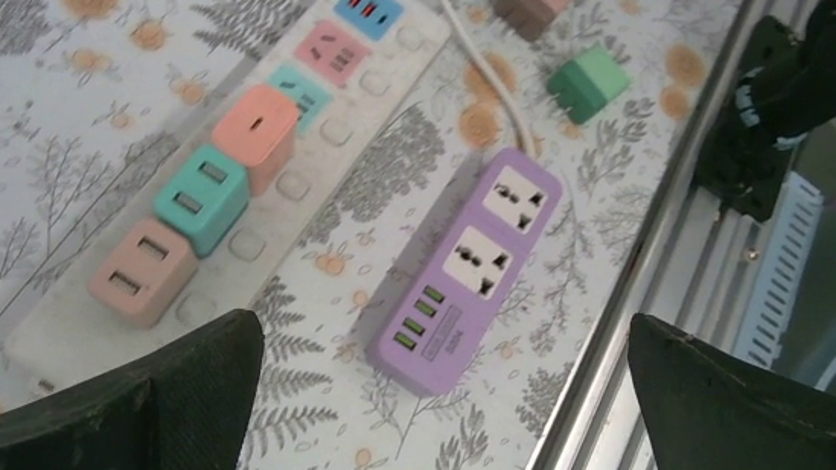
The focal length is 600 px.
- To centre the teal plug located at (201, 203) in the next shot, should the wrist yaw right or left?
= left
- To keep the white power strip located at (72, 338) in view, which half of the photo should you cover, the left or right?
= right
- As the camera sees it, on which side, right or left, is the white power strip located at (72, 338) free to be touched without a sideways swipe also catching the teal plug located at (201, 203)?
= left
